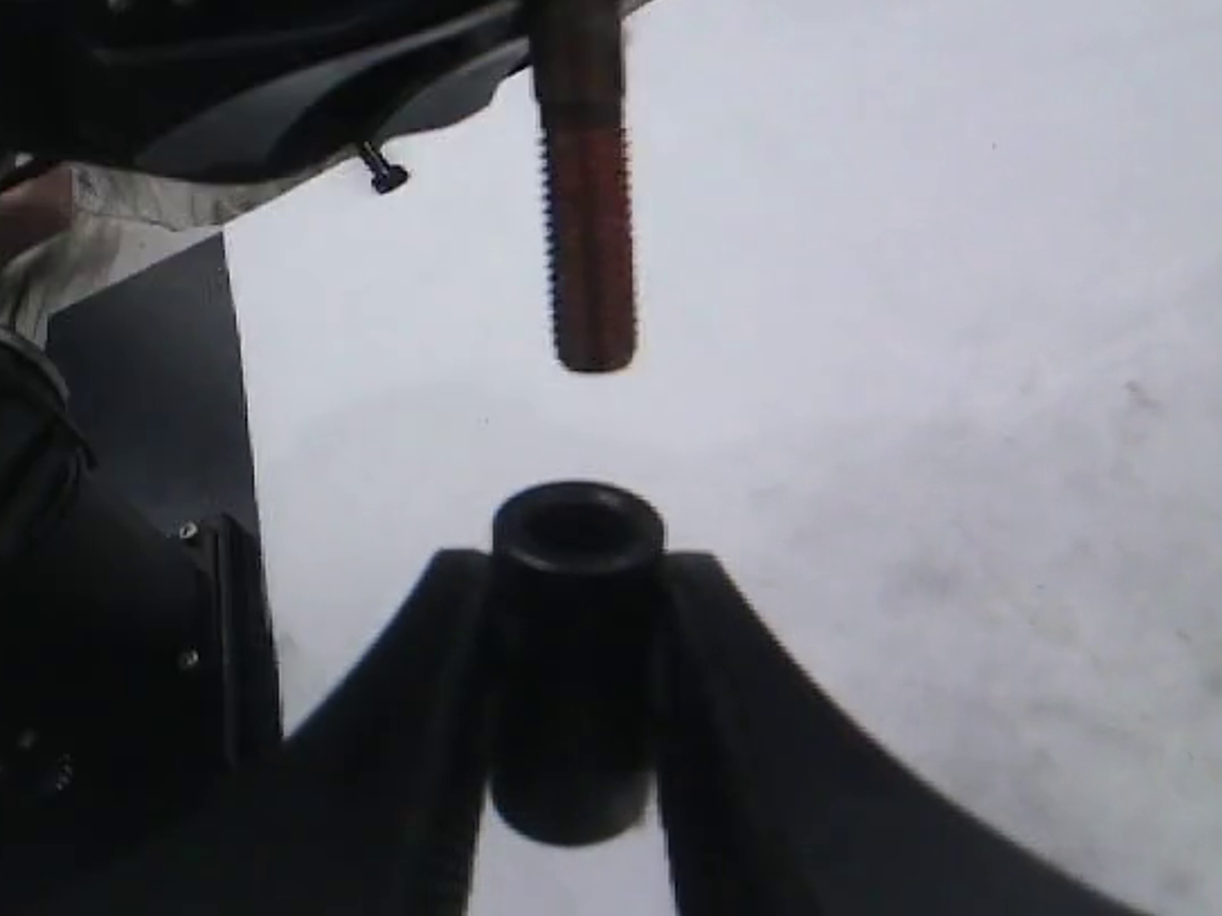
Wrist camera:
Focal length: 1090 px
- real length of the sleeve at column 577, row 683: 3.7 centimeters.
